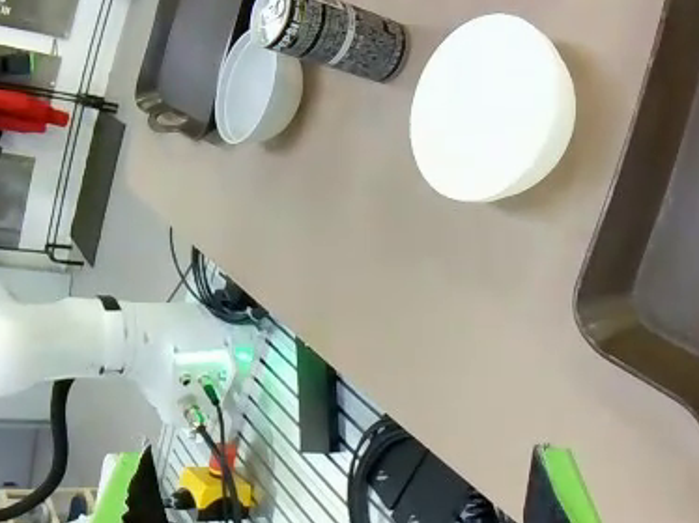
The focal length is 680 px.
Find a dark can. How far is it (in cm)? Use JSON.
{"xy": [298, 23], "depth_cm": 44.6}
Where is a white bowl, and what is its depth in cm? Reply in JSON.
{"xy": [260, 81], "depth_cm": 63.5}
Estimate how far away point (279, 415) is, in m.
0.865
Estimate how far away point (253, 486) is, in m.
0.904
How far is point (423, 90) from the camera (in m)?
0.420
